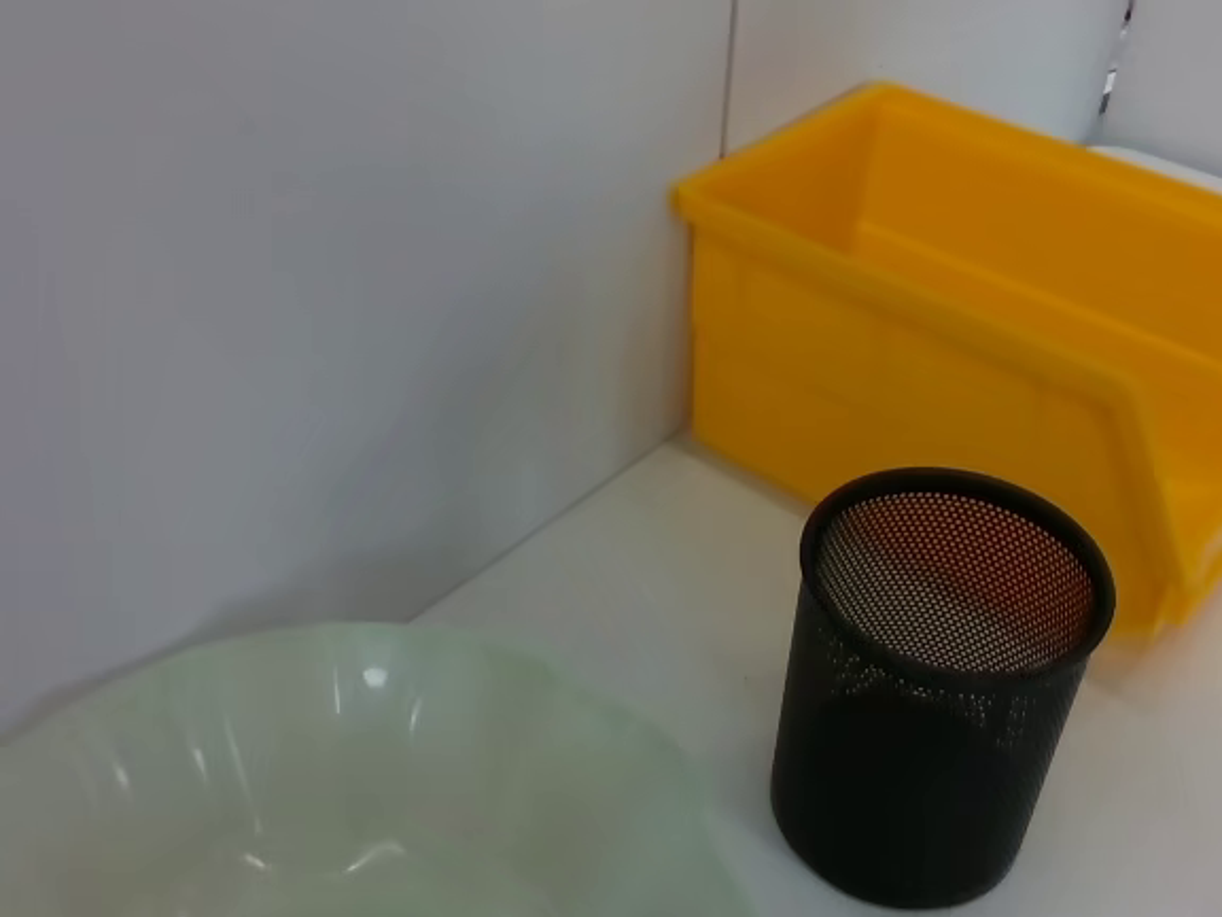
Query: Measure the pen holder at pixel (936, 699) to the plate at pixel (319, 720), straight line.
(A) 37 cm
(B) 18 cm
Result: B
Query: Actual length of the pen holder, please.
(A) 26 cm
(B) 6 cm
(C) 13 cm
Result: C
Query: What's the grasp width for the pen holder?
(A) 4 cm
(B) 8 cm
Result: B
